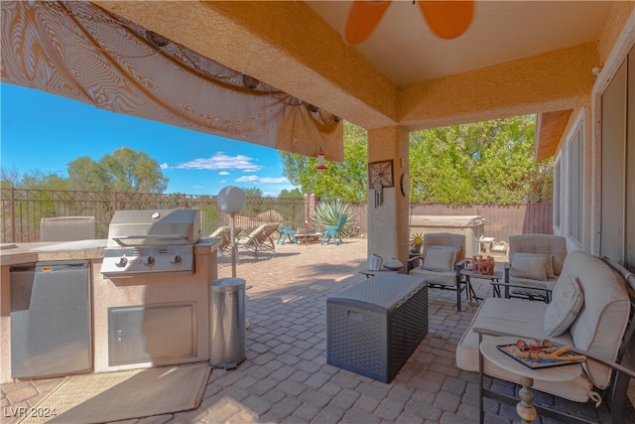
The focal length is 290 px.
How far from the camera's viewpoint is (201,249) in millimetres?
2521

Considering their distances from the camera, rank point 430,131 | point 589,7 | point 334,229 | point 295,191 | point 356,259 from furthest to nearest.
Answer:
point 295,191, point 430,131, point 334,229, point 356,259, point 589,7

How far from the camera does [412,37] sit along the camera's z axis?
2896 millimetres

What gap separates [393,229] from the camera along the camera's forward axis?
4.35 metres

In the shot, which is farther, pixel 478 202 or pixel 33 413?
pixel 478 202

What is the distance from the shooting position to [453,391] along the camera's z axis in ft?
6.98

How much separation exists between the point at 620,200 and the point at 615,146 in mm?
486

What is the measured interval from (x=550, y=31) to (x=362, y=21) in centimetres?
201

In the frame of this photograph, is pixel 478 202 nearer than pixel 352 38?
No

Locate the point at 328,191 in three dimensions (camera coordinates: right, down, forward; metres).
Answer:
(0.55, -1.00, 14.15)

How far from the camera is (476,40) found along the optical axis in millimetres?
2953

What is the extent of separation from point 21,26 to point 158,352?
92.9 inches

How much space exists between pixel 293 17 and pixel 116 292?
2.65 meters

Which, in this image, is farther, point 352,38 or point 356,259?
point 356,259

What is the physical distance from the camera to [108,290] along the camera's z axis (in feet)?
7.93

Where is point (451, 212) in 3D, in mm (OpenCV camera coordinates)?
(5035, 37, 11023)

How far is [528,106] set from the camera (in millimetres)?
3387

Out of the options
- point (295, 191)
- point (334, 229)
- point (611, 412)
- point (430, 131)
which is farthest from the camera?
point (295, 191)

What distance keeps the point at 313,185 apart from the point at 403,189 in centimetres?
1017

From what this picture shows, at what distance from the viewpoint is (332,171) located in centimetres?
1405

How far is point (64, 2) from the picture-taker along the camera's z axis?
5.73 feet

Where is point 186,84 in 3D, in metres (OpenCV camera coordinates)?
(-1.09, -1.05, 2.43)

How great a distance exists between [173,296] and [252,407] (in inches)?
44.3
